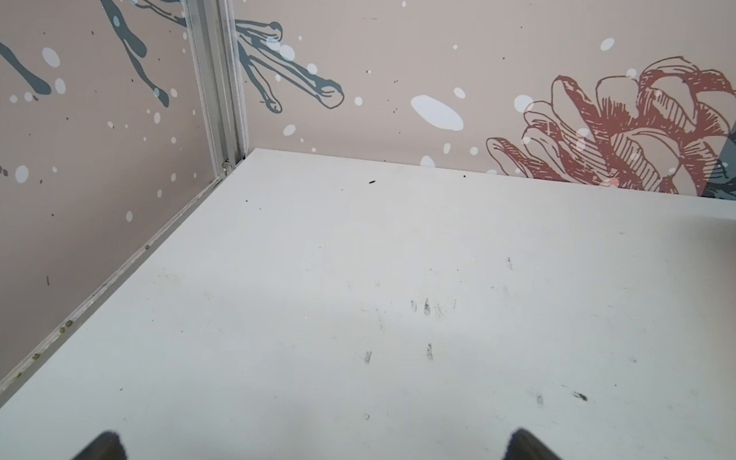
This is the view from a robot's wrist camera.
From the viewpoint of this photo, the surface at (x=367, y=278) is 0.307 m away.
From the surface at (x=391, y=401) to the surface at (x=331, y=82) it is 0.363 m.
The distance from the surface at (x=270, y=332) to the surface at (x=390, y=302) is 0.089 m.
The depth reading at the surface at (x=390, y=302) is 0.287 m.
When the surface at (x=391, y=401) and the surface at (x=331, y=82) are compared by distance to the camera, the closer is the surface at (x=391, y=401).
